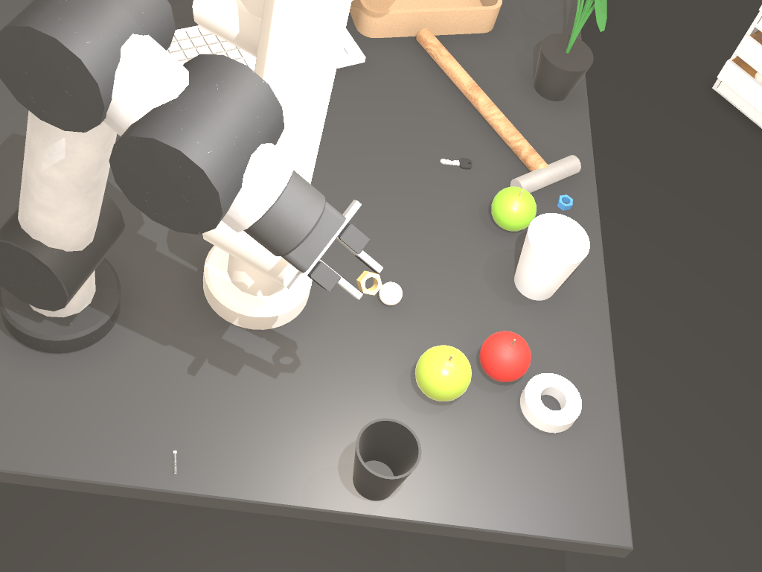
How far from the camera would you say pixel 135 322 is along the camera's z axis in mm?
1210

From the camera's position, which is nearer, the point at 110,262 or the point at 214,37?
the point at 110,262

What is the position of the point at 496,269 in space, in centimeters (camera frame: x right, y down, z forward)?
(15.3, -2.2, 136.2)

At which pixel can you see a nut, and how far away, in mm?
(563, 205), 1439 mm

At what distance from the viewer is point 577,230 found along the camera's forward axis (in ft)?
4.284

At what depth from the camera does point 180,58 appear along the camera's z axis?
1447 millimetres

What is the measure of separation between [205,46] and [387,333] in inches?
20.29

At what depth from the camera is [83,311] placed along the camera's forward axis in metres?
1.165

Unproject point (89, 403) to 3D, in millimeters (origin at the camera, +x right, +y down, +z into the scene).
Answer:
(-322, 129, 1141)

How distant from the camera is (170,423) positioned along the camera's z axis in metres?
1.146

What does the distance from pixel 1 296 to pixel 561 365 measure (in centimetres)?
67.0

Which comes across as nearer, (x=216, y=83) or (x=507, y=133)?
(x=216, y=83)

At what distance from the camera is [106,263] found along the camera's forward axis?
3.962 ft

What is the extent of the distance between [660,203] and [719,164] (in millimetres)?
280

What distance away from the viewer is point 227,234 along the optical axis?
1139 mm

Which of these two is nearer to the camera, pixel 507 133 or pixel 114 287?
pixel 114 287

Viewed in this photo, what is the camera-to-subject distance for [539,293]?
4.361 ft

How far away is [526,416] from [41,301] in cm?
57.0
